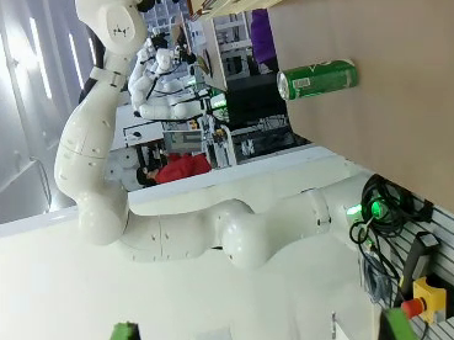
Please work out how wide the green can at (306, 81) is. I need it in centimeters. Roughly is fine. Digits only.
5
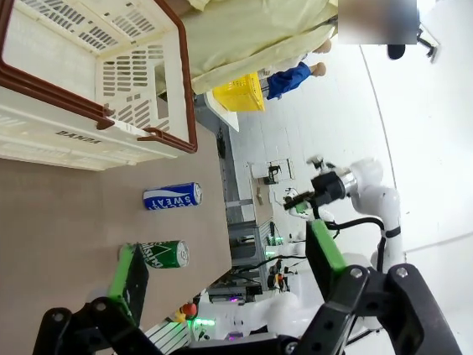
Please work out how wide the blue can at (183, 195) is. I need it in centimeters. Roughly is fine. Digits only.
5
